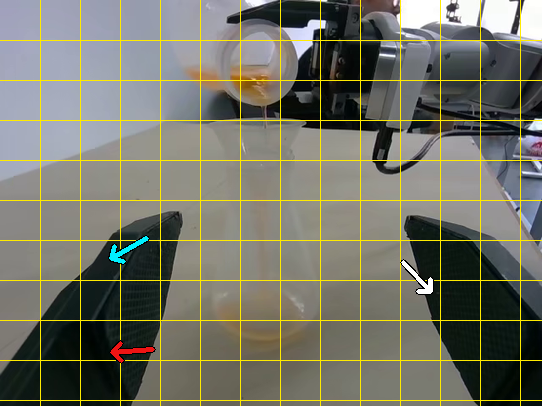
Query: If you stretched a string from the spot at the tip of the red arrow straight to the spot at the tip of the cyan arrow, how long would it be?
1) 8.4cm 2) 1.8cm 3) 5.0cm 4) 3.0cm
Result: 2
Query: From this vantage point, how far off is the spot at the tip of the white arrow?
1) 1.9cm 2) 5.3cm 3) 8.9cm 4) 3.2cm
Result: 3
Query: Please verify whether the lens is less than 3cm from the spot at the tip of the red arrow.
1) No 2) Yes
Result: 1
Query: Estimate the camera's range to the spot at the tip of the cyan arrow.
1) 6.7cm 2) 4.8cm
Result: 1
